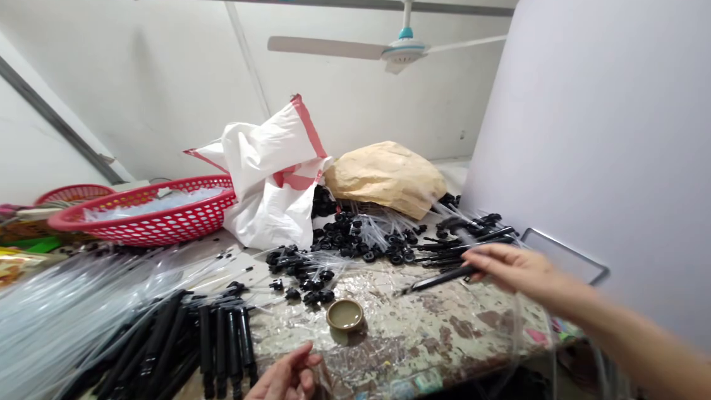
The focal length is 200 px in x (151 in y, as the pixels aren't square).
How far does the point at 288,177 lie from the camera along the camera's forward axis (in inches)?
24.48

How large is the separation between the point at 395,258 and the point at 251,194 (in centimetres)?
44.7

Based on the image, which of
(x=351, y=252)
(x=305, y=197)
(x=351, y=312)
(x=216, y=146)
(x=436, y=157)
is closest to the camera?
(x=351, y=312)

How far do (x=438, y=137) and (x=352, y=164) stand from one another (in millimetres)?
995

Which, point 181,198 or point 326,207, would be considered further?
point 181,198

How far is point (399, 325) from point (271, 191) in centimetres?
46.3

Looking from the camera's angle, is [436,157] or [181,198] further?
[436,157]

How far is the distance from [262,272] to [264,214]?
17.7 centimetres

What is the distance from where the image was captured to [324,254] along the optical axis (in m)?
0.450

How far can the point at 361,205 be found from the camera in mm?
682

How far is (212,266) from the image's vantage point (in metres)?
0.478

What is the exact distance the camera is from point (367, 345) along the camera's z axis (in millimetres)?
278

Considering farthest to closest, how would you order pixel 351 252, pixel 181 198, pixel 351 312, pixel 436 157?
pixel 436 157, pixel 181 198, pixel 351 252, pixel 351 312

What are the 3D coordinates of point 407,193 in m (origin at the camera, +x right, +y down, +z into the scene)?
(0.145, -0.025, 0.559)

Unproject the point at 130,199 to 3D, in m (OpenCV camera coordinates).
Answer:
(-0.749, -0.003, 0.683)

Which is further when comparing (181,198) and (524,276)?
(181,198)

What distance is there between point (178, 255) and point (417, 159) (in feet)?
2.707

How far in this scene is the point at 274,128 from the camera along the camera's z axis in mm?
529

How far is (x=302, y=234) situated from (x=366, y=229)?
167mm

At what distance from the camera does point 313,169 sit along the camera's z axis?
2.077ft

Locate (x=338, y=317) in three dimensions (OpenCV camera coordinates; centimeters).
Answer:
(-2.8, 25.8, 31.5)

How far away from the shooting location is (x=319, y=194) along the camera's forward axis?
2.124ft

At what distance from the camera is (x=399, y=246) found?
485 mm
